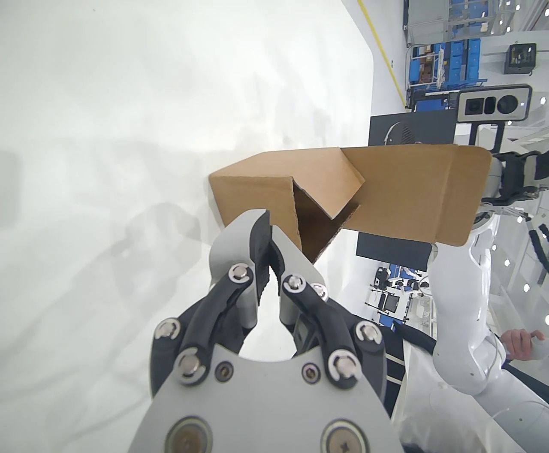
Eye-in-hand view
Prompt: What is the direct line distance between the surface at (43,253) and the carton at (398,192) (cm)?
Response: 23.2

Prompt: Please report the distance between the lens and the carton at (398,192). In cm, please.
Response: 16.4

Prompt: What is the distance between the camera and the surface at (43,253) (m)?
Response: 0.093

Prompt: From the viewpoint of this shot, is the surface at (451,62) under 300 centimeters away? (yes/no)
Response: no

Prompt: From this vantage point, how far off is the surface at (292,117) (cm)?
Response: 25.0

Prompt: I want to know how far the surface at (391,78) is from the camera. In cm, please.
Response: 367.1

